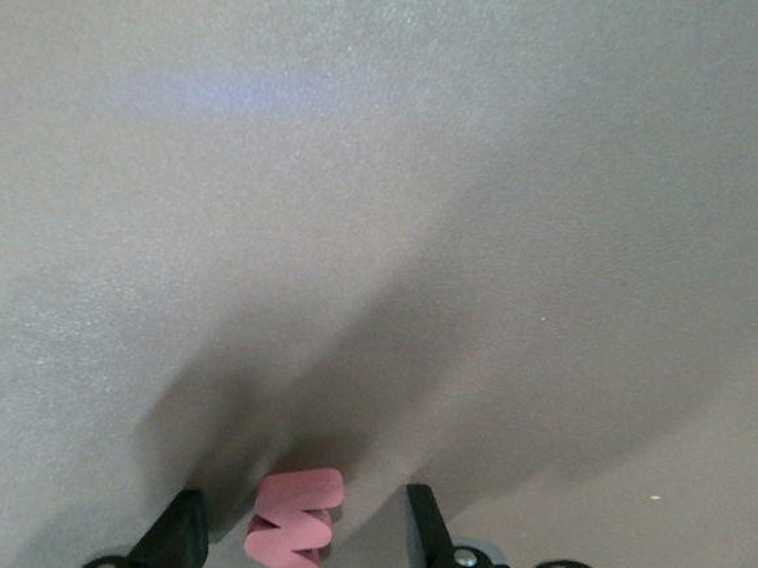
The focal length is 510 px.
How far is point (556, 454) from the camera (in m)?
0.154
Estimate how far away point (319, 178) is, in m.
0.129
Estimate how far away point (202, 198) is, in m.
0.129
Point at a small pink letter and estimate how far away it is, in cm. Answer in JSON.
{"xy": [297, 525], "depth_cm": 14.4}
